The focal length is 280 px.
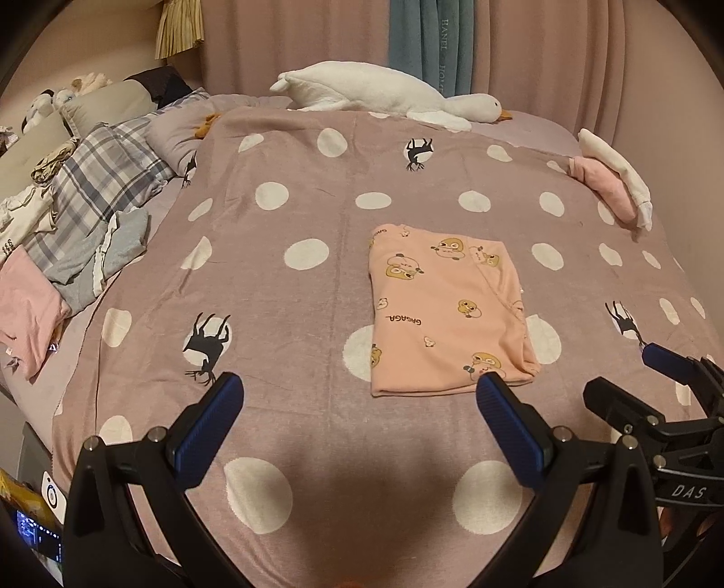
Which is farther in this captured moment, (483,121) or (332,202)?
(483,121)

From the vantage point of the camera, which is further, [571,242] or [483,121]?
[483,121]

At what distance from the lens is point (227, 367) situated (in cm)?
26.7

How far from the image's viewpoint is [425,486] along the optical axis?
7.31 inches

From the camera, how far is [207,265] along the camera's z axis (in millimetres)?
382

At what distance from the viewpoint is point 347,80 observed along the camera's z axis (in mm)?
551

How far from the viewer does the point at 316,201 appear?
490 millimetres

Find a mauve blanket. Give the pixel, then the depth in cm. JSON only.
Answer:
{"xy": [317, 281], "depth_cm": 35.6}

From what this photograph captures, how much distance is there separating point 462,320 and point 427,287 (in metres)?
0.05

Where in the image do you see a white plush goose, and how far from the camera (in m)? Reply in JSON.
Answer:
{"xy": [385, 95], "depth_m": 0.587}

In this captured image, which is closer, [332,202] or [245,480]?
[245,480]

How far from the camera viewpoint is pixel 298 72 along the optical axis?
20.41 inches

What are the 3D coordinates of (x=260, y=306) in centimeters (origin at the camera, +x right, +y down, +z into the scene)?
(-12.5, 1.2, 32.7)

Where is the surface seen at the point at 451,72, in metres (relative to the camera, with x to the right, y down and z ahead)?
(0.401, -1.015, 0.905)

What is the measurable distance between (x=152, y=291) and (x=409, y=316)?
0.38 m

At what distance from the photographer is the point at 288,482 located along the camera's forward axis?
0.19 metres

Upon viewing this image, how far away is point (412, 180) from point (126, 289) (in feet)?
1.90

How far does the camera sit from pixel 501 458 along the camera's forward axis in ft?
0.64

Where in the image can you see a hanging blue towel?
(430, 45)

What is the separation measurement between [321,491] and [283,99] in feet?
4.35
